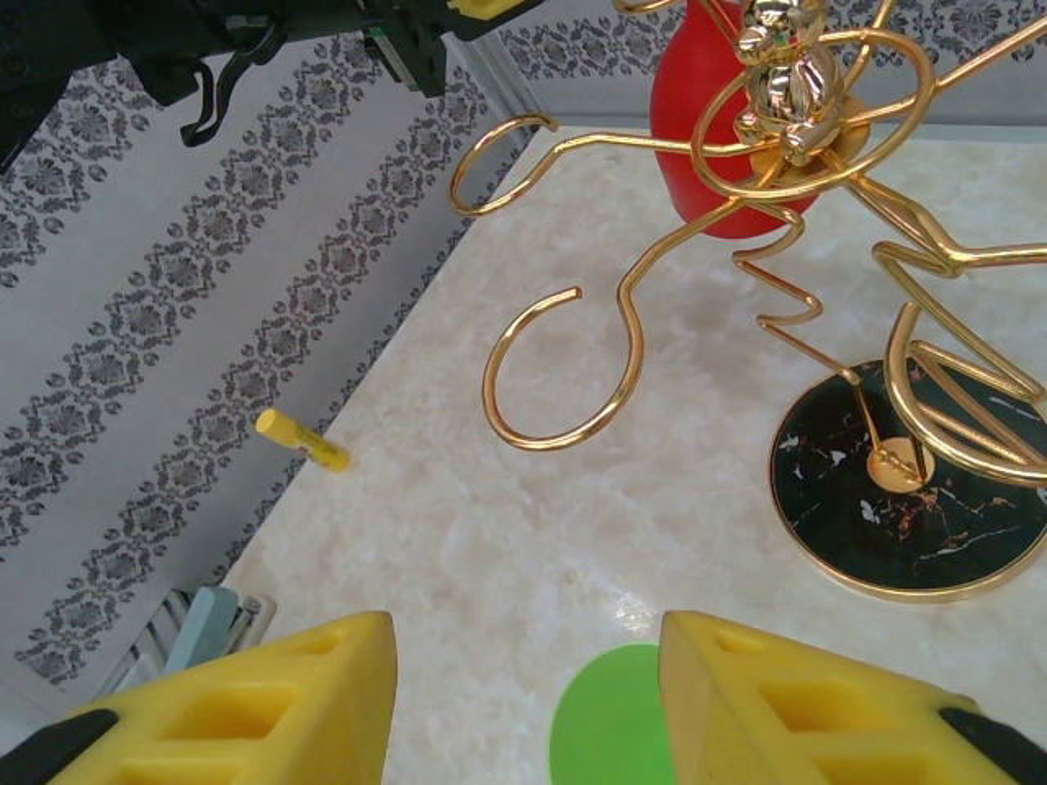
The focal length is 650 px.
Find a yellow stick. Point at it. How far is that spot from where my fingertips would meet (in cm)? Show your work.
Where the fingertips would meet: pixel (528, 642), depth ~ 9.3 cm
Yellow stick: pixel (303, 440), depth ~ 63.8 cm
Forward = object depth - fingertip depth = 63.8 - 9.3 = 54.5 cm
Right of the fingertips ~ -22.0 cm
Down from the fingertips ~ 0.6 cm
Straight-line distance = sqrt(forward**2 + right**2 + down**2) = sqrt(54.5**2 + (-22.0)**2 + 0.6**2) = 58.8 cm
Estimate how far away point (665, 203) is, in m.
0.624
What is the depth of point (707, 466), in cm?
47.2
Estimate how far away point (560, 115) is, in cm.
81.1
